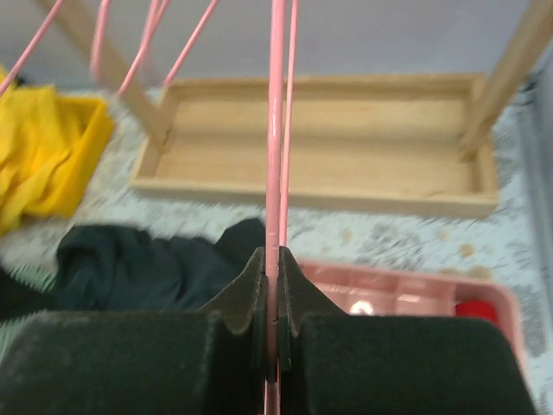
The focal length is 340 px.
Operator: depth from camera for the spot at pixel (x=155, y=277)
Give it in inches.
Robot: roughly 19.6 inches
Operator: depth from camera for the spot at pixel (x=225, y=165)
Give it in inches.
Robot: roughly 23.8 inches
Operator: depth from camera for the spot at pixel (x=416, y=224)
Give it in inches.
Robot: roughly 20.1 inches
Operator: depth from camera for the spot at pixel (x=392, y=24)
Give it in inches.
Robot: roughly 21.8 inches
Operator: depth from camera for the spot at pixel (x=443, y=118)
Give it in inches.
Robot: roughly 22.4 inches
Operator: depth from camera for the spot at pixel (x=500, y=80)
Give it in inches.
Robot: roughly 15.5 inches
